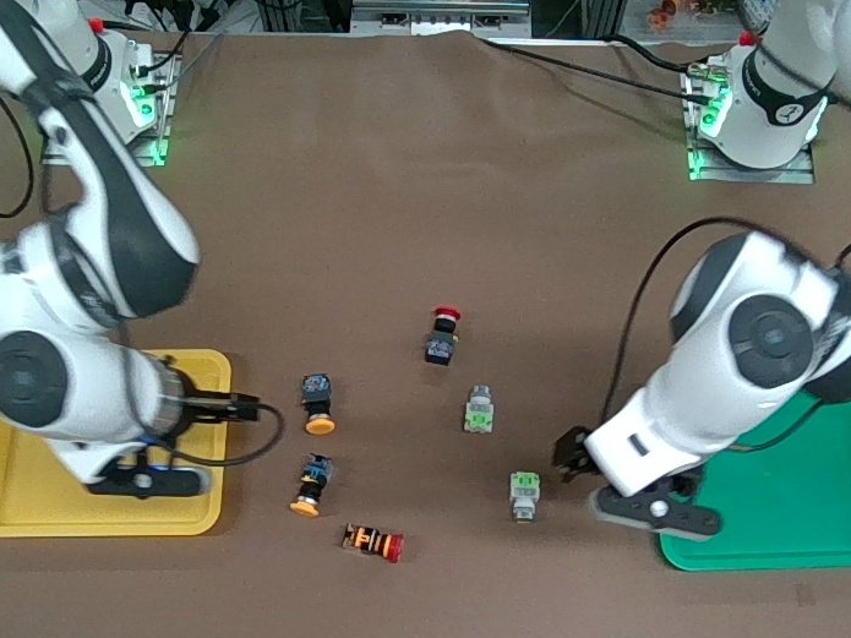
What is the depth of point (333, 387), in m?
1.127
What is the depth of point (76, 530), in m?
1.054
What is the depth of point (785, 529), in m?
1.065
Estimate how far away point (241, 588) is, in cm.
104.3
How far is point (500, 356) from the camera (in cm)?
114.9
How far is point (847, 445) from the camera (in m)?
1.103
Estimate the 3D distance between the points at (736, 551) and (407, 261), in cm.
61.9
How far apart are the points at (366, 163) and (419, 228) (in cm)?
13.7
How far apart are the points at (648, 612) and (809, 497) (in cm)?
27.8
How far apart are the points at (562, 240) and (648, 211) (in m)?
0.144
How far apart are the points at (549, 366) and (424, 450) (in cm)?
21.8
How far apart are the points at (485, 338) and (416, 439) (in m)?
0.183
